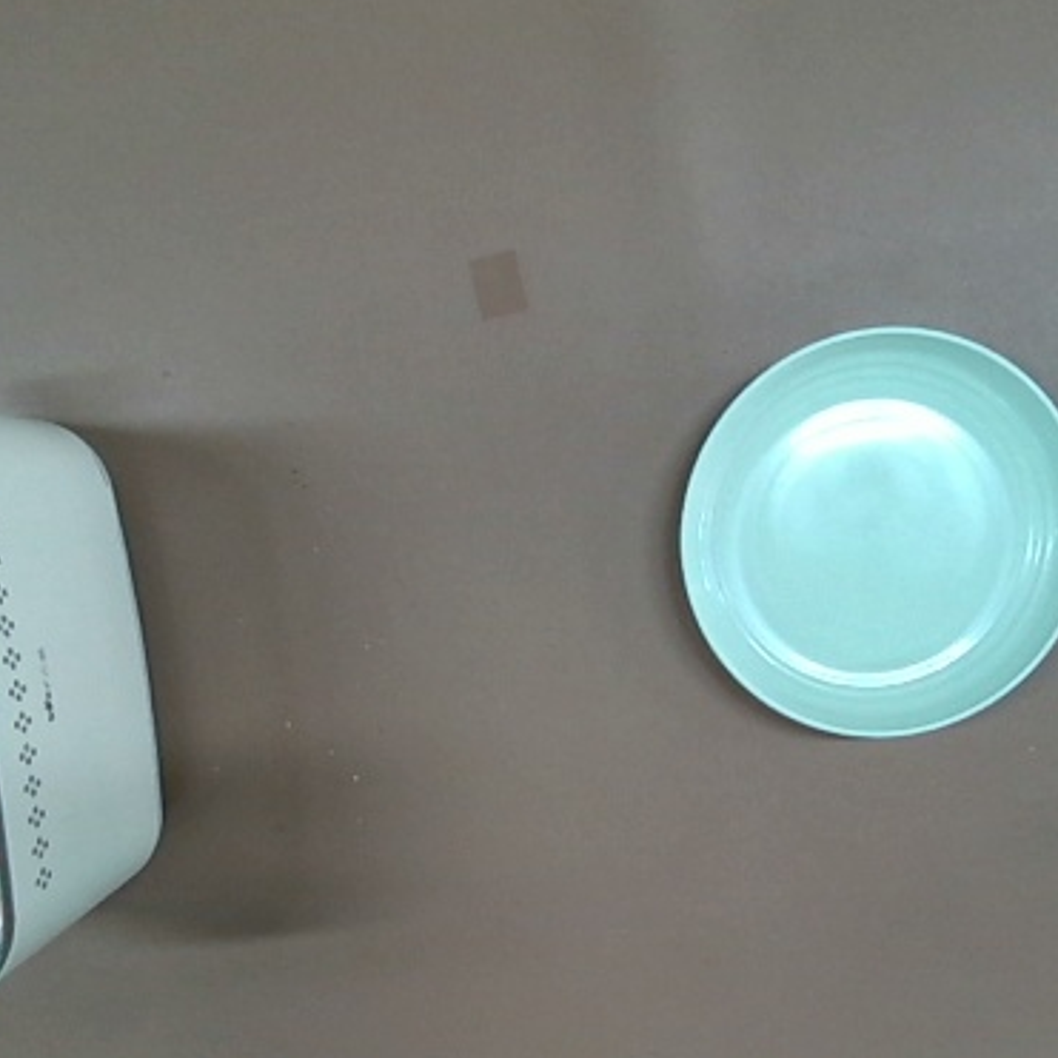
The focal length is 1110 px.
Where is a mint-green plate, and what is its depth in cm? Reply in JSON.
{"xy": [888, 517], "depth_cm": 55.5}
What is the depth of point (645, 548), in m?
0.568
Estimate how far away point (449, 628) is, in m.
0.579
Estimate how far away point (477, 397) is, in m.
0.560
